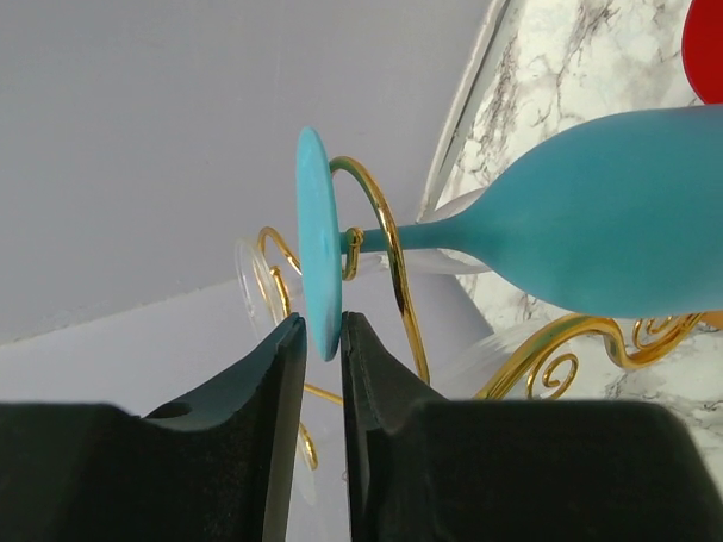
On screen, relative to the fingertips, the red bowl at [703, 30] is higher.
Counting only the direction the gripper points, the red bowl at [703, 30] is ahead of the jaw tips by 11.6 cm.
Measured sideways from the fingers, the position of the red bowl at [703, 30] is 15.8 cm right.
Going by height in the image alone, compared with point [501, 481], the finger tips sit higher.
